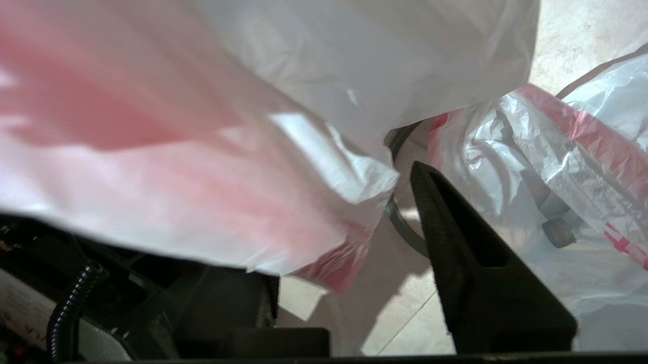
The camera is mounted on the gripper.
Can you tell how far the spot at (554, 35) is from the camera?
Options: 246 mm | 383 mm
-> 383 mm
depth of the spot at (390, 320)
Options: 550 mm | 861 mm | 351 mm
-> 550 mm
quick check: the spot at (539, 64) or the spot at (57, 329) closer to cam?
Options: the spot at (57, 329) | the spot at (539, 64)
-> the spot at (57, 329)
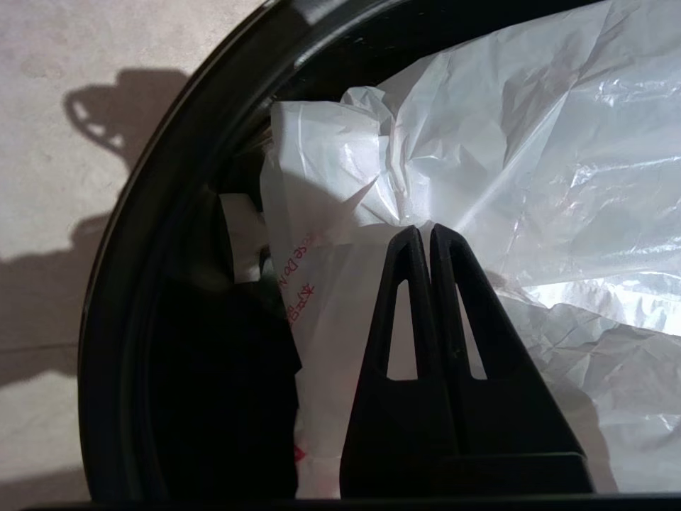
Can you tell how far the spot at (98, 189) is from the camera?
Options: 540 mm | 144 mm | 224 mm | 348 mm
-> 348 mm
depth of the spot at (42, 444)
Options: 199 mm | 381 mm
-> 381 mm
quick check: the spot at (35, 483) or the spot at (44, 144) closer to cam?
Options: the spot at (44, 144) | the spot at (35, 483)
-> the spot at (44, 144)
